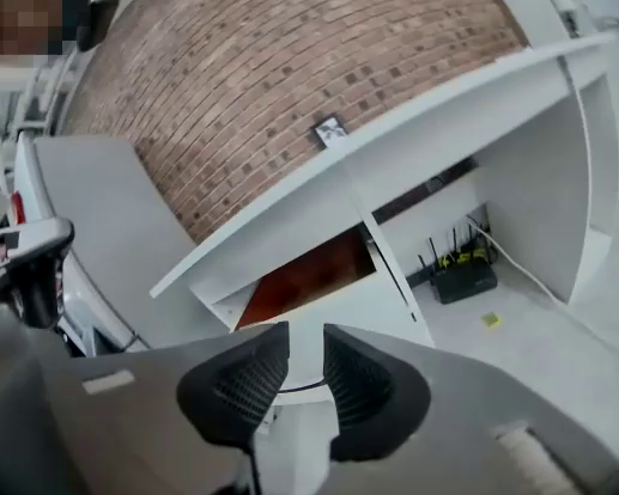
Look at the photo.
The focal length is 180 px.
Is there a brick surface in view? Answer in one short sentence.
Yes, a brick surface is in view.
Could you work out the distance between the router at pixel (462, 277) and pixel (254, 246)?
Around 35.2 in, point to point.
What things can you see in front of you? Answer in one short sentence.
I can see a brick wall, a white desk-like unit with open compartments, a black router with antennas, a small yellow item, a white cable and my black gripper fingers.
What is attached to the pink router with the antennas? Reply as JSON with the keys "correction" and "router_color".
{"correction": "The router with the antennas is black, not pink.", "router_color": "black"}
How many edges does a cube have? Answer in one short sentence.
A cube has twelve edges.
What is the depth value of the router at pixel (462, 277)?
26.7 in or so.
